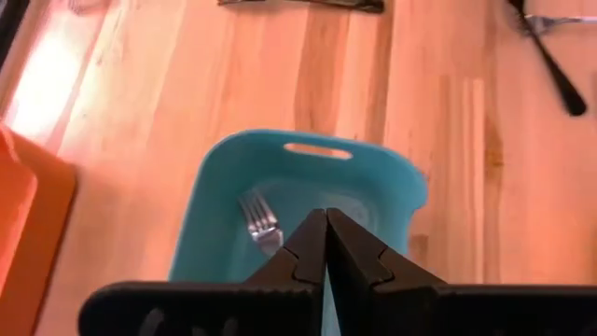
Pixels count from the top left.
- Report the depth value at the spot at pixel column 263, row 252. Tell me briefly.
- About 25.3 cm from the camera.
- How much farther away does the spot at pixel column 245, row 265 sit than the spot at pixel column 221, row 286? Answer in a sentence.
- The gap is 21.6 cm.
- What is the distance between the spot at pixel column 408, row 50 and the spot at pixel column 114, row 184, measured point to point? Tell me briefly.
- About 31.1 cm, straight-line.
